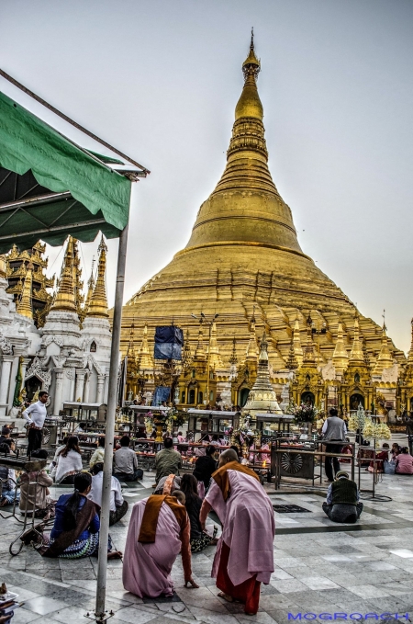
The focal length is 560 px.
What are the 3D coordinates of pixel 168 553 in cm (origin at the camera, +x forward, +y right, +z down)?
(481, -33, 208)

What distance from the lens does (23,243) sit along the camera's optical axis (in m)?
6.11

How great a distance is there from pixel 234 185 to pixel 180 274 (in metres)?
10.4

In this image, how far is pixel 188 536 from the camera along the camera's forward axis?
194 inches

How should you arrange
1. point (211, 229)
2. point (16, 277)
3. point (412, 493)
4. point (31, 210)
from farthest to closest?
1. point (211, 229)
2. point (16, 277)
3. point (412, 493)
4. point (31, 210)

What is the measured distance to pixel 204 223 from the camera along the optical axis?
4966 cm

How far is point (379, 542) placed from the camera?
670 cm

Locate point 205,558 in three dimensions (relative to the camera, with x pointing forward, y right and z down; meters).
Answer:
(5.94, -0.01, 2.61)

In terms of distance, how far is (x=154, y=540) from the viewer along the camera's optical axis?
4801mm

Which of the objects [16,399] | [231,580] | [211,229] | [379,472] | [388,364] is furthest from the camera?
[211,229]

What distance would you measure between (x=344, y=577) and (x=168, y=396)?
26.6 meters

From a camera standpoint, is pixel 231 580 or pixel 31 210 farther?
pixel 31 210

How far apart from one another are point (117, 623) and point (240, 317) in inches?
1388

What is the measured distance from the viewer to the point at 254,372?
106 ft

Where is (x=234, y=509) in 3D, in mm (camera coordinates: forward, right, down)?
(4668, 234, 1648)

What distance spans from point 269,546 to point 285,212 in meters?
47.7

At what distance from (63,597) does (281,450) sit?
19.1 ft

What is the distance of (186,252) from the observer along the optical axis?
49.0 metres

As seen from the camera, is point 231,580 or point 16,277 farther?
point 16,277

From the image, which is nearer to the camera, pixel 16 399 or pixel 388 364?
pixel 16 399

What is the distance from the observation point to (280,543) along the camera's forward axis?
21.2 feet

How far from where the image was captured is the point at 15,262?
4325 cm

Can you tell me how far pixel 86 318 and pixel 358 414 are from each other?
14.1 m
